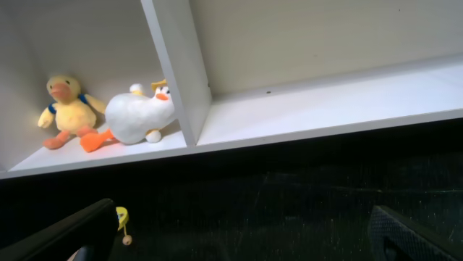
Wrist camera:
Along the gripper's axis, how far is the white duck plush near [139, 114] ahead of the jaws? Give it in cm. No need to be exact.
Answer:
24 centimetres
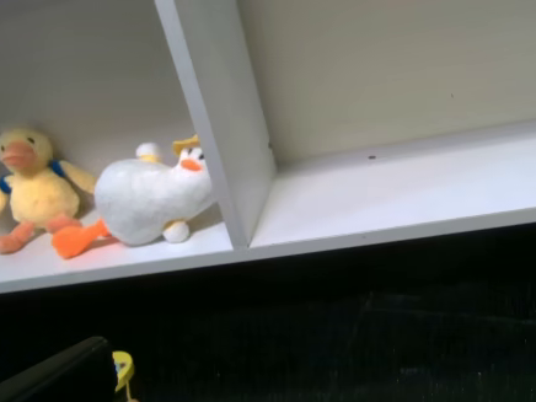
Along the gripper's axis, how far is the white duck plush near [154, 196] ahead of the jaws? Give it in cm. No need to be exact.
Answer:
24 centimetres
